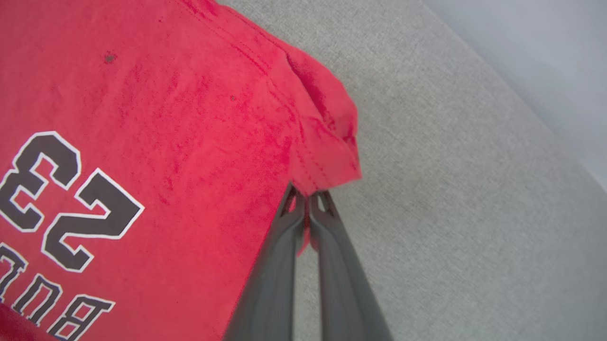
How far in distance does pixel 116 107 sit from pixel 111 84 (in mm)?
16

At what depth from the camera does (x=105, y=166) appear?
0.165 metres

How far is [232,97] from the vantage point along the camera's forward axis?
0.171 m

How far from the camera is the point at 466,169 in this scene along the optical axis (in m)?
0.189

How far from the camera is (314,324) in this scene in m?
0.187

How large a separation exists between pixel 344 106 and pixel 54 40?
0.695 ft

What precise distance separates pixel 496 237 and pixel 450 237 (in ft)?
0.148

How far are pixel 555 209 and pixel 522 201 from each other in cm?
4.1

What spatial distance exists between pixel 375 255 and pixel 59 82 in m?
0.267

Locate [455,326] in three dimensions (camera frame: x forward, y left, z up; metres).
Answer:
(0.199, -0.137, -0.141)

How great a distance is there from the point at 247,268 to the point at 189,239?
1.91 inches

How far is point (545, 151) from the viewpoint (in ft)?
0.651

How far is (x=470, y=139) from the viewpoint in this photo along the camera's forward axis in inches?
7.41

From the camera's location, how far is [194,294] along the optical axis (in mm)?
176

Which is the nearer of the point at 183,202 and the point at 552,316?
the point at 183,202

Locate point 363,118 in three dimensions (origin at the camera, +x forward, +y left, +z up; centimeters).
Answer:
(17.8, -4.7, 3.8)

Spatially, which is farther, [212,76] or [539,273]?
[539,273]

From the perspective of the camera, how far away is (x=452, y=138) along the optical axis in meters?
0.186

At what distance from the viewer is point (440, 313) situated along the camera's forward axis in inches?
7.71

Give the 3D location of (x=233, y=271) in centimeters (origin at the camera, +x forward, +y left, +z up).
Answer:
(17.7, 5.2, -7.9)

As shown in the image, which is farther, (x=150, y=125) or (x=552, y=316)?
(x=552, y=316)
